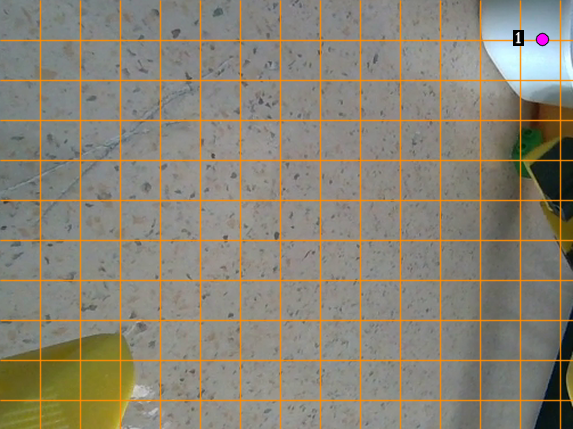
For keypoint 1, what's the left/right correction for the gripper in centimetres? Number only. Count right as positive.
+11.8

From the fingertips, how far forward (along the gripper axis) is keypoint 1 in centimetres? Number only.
22.0

